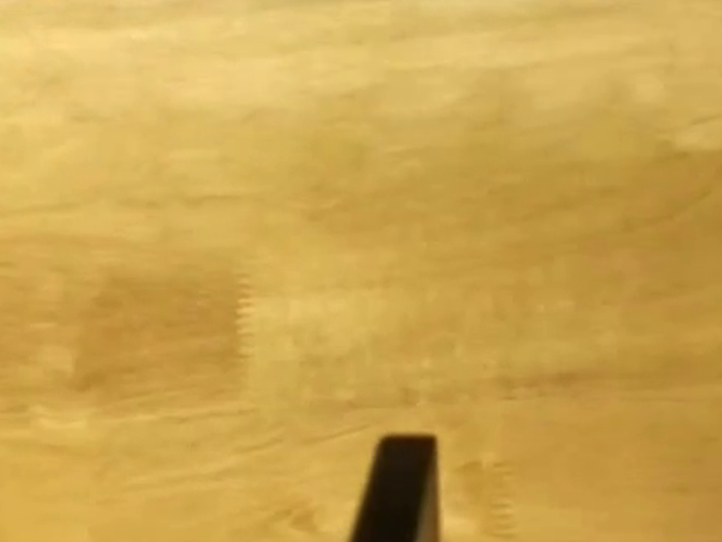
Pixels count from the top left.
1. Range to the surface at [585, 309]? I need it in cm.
40.6 centimeters
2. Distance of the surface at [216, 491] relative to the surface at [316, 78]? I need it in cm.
14.3 centimeters
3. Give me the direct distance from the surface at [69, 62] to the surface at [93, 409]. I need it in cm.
12.1 centimeters
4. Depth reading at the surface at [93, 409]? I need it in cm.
43.2 centimeters
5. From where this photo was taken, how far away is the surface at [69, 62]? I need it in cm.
45.7 centimeters
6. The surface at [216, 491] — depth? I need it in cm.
41.8 centimeters
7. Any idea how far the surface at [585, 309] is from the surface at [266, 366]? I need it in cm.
10.7 centimeters
